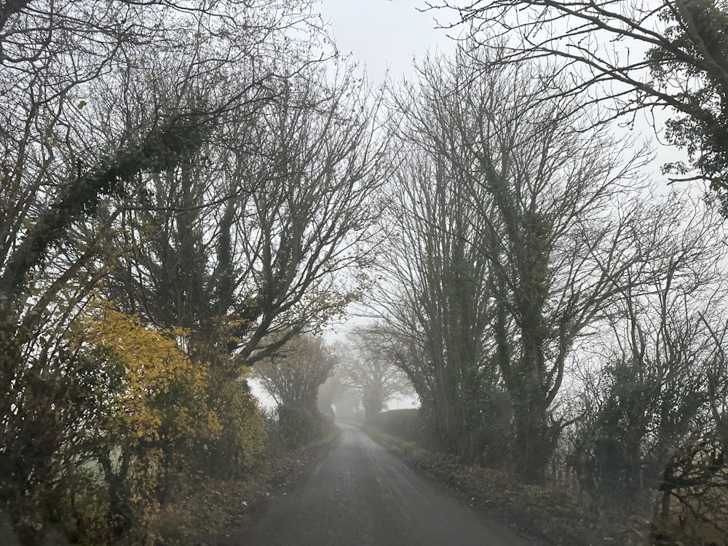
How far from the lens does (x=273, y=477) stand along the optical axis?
42.7 ft

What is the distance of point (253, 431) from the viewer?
1255 cm

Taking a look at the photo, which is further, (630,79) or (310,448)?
(310,448)

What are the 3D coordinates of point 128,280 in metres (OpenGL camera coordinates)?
(-4.69, -0.15, -9.94)

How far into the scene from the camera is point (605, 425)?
8.50m

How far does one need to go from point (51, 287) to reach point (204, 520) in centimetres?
436

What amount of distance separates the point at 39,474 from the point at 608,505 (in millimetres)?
7881

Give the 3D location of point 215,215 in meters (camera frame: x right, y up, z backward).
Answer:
(-3.48, 1.34, -11.67)

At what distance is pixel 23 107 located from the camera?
6691 millimetres

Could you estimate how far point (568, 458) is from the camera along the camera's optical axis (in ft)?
30.7

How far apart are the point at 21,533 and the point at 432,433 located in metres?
18.1

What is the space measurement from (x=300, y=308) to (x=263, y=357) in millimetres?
1817

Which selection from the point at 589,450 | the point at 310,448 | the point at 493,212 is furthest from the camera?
the point at 310,448

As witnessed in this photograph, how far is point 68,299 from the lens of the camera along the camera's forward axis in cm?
504

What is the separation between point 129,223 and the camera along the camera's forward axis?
29.3ft

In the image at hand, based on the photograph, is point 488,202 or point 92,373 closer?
point 92,373

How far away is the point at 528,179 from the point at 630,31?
637cm

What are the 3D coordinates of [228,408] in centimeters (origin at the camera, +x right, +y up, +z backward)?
(-290, -290, -1066)

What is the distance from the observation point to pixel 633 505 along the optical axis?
25.1ft

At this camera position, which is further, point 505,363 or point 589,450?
point 505,363

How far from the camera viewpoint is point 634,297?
10.7 m

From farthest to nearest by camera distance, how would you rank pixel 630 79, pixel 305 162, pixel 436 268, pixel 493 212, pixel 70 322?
pixel 436 268
pixel 493 212
pixel 305 162
pixel 630 79
pixel 70 322

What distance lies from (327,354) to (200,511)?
86.5 ft
